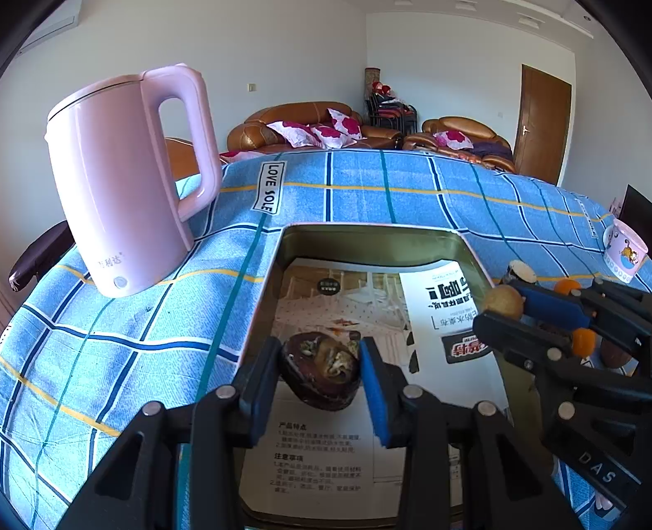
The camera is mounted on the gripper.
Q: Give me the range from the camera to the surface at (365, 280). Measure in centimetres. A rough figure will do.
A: Close to 21 cm.
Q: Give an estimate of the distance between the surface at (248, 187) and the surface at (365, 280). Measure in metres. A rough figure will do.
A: 0.21 m or so.
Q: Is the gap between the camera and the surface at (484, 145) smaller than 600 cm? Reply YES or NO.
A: YES
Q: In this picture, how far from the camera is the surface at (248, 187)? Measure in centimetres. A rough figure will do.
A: Depth: 32 cm.
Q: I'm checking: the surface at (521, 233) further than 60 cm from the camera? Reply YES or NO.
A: NO
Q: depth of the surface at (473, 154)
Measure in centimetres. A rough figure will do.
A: 256 cm from the camera.
